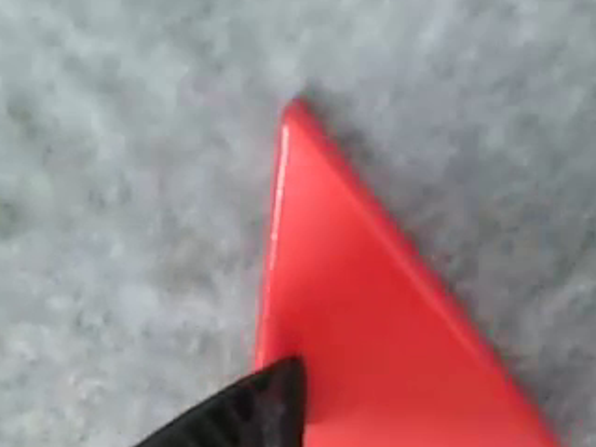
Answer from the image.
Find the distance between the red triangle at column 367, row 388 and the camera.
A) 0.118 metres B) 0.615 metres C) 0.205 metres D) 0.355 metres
A
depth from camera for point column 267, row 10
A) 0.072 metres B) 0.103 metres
B
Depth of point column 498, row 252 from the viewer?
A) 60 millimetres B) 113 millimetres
B
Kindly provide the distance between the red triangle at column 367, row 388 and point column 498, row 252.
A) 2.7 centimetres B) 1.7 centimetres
A
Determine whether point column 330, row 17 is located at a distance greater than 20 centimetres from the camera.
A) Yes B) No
B
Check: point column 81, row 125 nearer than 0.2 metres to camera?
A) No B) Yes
B
